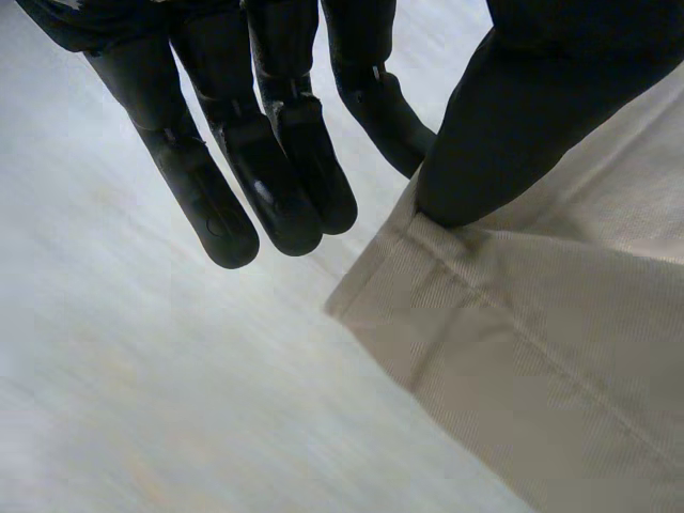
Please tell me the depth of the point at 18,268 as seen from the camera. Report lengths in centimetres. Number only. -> 64.1
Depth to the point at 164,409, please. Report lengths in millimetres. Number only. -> 529
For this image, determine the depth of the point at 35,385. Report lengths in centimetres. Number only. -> 56.0
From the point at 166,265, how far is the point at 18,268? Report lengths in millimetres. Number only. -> 240
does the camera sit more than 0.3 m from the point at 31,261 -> yep
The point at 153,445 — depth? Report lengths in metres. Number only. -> 0.512
